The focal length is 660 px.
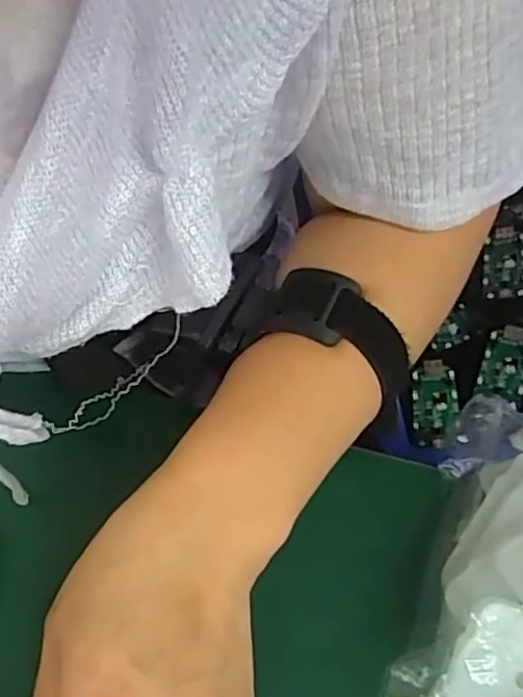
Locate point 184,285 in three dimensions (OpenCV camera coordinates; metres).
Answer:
(-0.024, -0.018, 0.198)

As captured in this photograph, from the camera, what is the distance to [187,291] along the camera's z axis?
0.199m

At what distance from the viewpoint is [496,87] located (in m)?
0.240

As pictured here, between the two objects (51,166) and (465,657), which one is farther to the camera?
(465,657)

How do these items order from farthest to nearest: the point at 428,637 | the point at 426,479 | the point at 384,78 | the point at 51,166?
the point at 426,479
the point at 428,637
the point at 384,78
the point at 51,166

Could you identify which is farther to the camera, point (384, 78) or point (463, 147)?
point (463, 147)

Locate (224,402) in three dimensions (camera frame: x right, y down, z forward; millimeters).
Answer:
(-14, 20, 237)

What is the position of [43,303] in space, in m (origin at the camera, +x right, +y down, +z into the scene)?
(-0.064, -0.013, 0.189)

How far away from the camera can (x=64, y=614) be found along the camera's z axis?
0.671 ft

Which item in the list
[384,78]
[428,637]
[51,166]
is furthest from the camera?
[428,637]

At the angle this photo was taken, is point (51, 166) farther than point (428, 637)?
No

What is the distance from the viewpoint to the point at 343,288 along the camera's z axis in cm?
27.0

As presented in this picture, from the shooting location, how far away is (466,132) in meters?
0.247

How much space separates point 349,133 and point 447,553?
0.539 ft

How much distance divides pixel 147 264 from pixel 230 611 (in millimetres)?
117

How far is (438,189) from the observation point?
26.2 cm

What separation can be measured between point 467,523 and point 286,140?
0.164 meters

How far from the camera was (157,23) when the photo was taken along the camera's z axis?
14.9cm

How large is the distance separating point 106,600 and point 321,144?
0.177m

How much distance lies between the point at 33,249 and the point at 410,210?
15.3 cm

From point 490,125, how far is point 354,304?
7.7 cm

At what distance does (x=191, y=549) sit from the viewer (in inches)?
8.28

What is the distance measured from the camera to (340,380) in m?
0.255
